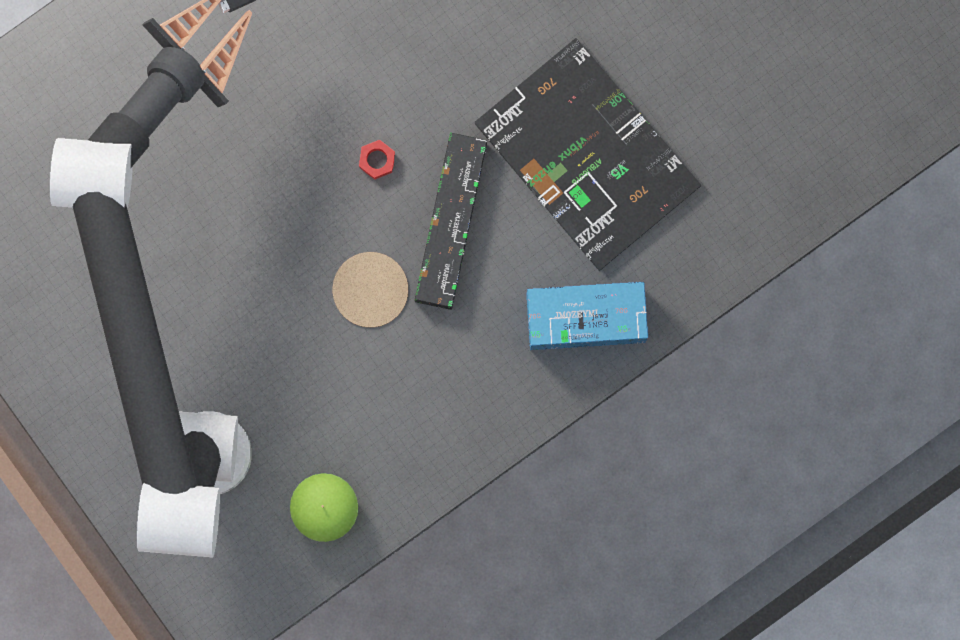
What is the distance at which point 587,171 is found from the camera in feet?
13.537

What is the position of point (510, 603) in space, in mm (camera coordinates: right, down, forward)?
(42, 391, 4921)

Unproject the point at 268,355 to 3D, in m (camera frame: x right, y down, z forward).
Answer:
(-0.244, 0.041, 4.121)

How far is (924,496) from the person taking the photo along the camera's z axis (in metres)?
3.733

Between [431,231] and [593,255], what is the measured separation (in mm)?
190

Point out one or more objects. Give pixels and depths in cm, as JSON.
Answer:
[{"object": "book", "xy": [587, 154], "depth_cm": 412.8}]

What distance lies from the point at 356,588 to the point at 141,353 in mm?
1231

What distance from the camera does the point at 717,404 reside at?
4.946 m

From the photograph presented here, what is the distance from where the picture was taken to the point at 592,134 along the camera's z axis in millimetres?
4130

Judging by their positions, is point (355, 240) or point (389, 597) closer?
point (355, 240)

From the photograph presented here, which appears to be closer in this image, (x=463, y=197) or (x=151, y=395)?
(x=151, y=395)

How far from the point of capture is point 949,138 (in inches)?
163.22

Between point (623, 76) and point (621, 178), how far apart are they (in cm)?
12.2

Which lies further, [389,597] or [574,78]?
[389,597]

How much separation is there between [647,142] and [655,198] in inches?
2.59

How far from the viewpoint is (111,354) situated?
3.767 m

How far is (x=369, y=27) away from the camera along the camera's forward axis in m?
4.155

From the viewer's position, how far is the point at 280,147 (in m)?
4.142
